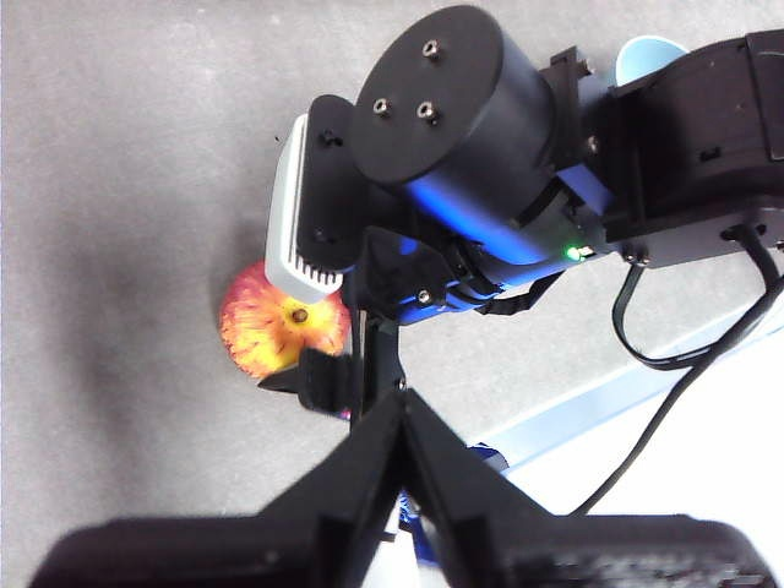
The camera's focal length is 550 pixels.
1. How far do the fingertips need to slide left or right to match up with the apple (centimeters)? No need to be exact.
Left: 7 cm
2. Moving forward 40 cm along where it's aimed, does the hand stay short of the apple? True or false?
False
